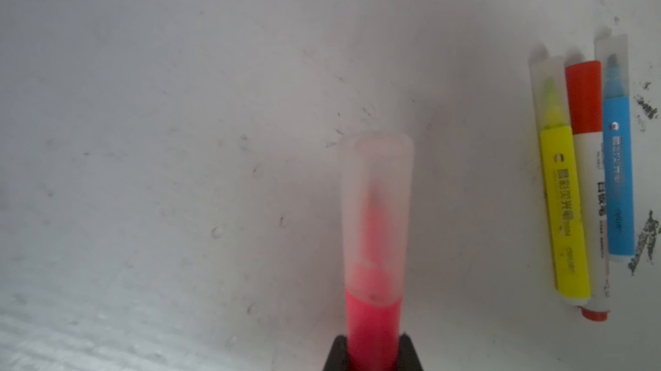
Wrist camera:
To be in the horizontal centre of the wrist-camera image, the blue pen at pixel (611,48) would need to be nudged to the left.
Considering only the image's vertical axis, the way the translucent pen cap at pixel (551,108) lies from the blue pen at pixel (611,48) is down.
